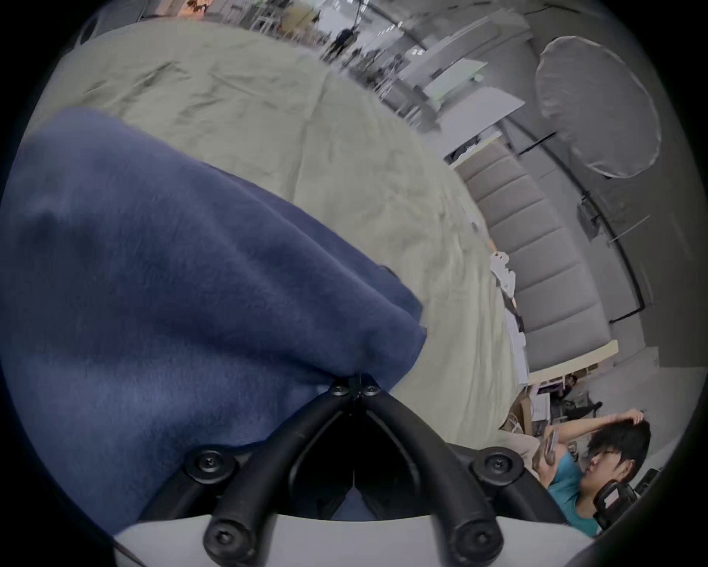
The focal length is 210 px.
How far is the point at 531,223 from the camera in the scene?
63.7 cm

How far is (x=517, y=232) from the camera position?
2.259 ft

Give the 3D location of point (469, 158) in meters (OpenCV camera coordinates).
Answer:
(0.645, -0.706, 0.929)

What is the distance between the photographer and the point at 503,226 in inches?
29.36

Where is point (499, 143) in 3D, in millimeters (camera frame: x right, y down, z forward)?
(773, -749, 772)

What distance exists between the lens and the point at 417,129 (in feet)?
9.572

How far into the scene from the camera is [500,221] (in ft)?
2.488

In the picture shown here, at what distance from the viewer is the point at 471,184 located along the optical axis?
2.954 ft

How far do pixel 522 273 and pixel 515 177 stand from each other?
46.6cm

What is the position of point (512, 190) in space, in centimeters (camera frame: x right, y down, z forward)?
(71.8, -42.5, 71.4)

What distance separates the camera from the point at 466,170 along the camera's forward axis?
0.937m

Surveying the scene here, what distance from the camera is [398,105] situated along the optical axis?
11.576 ft

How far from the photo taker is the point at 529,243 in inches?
25.26
